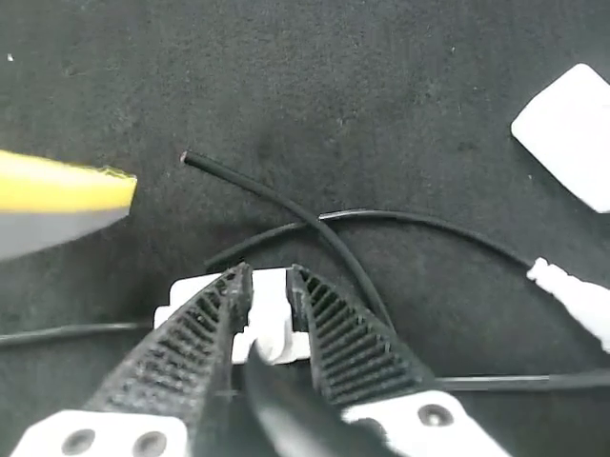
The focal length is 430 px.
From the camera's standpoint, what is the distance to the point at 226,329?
0.105 m

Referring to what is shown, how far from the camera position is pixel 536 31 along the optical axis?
0.617 ft

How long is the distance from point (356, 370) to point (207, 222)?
10.3cm

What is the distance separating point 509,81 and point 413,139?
0.049 meters

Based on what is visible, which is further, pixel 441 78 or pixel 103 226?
pixel 441 78

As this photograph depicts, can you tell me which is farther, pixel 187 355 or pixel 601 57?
pixel 601 57

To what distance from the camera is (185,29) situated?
7.77 inches

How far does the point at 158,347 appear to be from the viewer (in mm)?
95

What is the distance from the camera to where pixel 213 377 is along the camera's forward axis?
8.9 centimetres

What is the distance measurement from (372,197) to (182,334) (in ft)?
0.324

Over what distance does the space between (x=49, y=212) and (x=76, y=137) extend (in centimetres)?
9.2

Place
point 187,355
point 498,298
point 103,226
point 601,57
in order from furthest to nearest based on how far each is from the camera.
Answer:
point 601,57 → point 498,298 → point 103,226 → point 187,355

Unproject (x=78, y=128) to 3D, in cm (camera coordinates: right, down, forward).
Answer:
(-9.5, -4.0, 18.7)

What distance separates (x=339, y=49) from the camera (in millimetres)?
191

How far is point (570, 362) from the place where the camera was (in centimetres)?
15.4

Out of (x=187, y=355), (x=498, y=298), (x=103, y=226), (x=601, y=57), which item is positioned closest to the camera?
(x=187, y=355)

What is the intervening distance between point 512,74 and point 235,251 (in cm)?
13.7

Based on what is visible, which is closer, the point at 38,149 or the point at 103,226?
the point at 103,226

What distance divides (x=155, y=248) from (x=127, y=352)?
0.132 ft

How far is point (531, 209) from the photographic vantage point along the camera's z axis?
0.554ft

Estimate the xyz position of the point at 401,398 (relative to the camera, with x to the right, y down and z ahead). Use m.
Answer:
(0.019, 0.033, 0.080)

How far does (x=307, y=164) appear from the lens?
7.01 inches

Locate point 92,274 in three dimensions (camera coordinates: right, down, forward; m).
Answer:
(-0.081, 0.021, 0.170)
